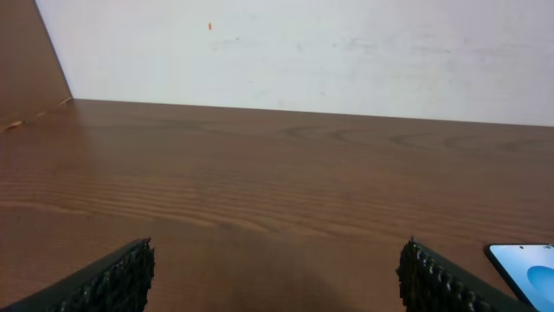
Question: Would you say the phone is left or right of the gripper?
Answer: To center on the phone, the arm must translate right.

